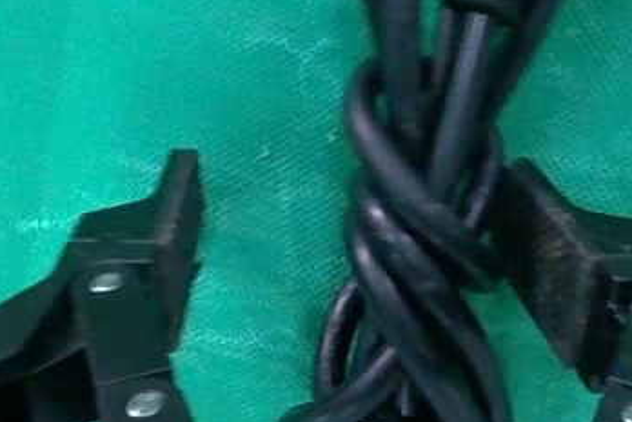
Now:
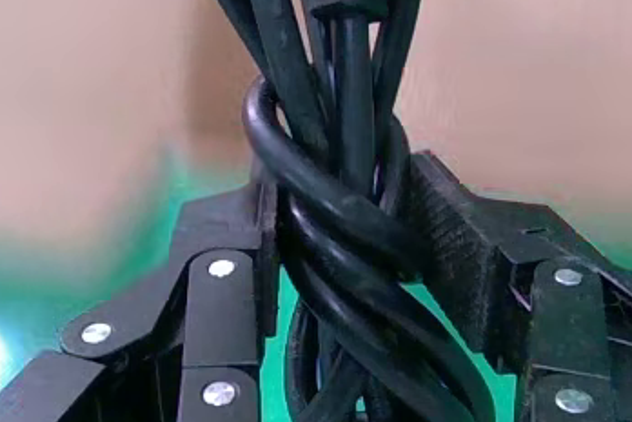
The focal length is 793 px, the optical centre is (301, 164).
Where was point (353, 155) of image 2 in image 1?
moved
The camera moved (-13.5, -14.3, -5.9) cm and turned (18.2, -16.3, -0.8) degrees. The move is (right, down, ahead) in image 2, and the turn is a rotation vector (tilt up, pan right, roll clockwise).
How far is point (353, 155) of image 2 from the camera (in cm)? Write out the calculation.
Same point in image 1: it moved, so can't triangulate
Depth by eye ≈ 14.1 cm
